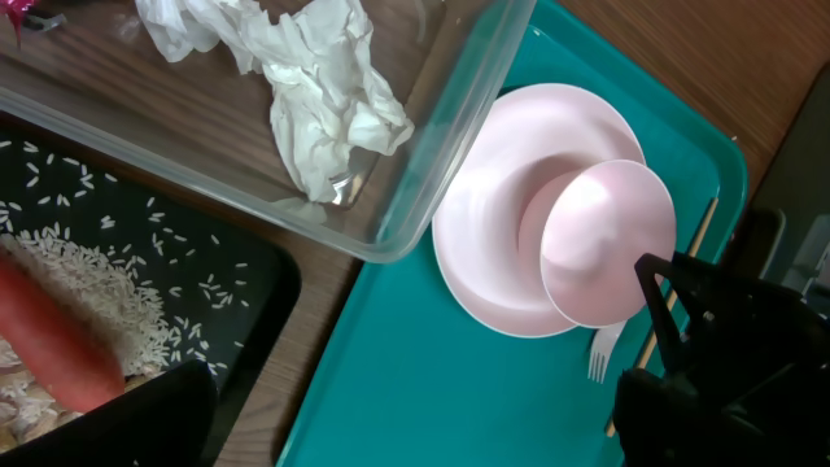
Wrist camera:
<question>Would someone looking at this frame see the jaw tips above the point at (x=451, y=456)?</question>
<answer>Yes.</answer>
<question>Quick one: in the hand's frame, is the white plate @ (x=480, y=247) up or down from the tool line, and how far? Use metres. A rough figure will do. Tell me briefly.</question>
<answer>Move 0.07 metres down.</answer>
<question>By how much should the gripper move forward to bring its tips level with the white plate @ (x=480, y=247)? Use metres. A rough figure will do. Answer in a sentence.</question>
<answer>The axial distance from the jaws to the white plate @ (x=480, y=247) is 0.21 metres.</answer>
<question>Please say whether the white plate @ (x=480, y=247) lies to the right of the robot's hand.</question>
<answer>yes</answer>
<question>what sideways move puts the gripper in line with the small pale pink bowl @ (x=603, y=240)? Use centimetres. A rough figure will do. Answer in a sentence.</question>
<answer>To be in line with the small pale pink bowl @ (x=603, y=240), the fingertips should slide 15 centimetres right.</answer>
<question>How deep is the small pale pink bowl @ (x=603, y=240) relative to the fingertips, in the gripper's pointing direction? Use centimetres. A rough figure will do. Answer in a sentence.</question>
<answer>To be level with the small pale pink bowl @ (x=603, y=240), the gripper must still advance 24 centimetres.</answer>
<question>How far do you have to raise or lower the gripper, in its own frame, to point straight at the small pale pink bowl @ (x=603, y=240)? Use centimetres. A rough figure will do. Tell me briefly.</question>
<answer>It's 8 centimetres down.</answer>
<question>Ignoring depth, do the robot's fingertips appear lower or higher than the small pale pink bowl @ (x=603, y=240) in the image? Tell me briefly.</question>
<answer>The robot's fingertips are lower in the image.</answer>
